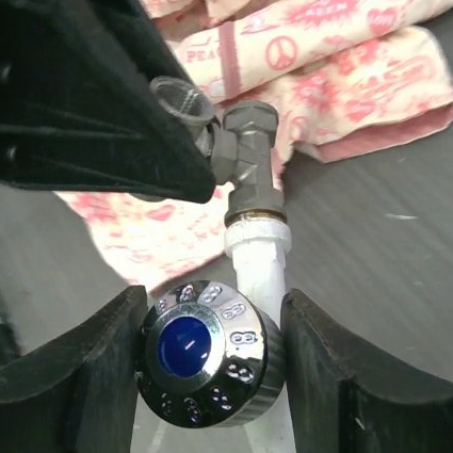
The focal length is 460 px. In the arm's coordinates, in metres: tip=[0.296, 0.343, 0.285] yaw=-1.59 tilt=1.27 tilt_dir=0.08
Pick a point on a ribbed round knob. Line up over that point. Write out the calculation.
Ribbed round knob: pixel (209, 359)
Going straight down, the gripper lands at: (212, 298)
Gap right in the image ≈ 0.009 m
Gap up in the image ≈ -0.024 m
Image right, in the arm's axes = (cos(yaw), sin(yaw)) = (cos(-1.59), sin(-1.59)) = (-0.019, -1.000)
Image up, in the arm's axes = (-sin(yaw), cos(yaw)) = (1.000, -0.019)
Move = gap right × image right + gap up × image up = 0.009 × (-0.019, -1.000) + (-0.024) × (1.000, -0.019) = (-0.024, -0.009) m
Target = tip + move = (0.296, 0.343) + (-0.024, -0.009) = (0.272, 0.334) m
Distance to move = √((-0.024)² + (-0.009)²) = 0.026 m
Lined up before moving (within 0.02 m)? 0.026 ≥ 0.02, so no
